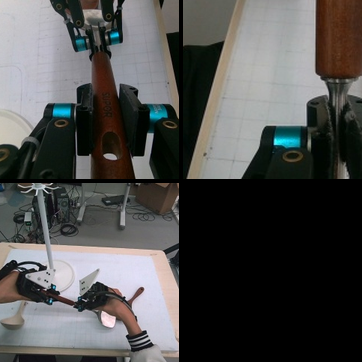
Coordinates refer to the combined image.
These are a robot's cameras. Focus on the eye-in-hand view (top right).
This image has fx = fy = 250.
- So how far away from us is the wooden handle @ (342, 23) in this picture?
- 8.1 centimetres
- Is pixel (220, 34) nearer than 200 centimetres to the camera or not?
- Yes
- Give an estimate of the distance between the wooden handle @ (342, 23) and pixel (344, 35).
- 0.4 centimetres
